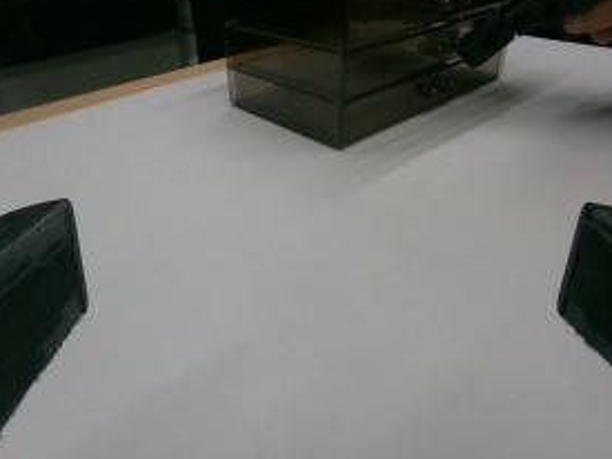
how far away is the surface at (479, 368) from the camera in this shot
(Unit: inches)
about 7.6 in

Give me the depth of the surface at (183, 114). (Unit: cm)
about 42.5 cm

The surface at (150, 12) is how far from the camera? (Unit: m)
about 1.598 m

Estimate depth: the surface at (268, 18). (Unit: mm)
about 358 mm

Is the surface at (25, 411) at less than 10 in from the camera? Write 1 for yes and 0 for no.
1

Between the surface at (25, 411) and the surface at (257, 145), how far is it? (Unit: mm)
about 247 mm

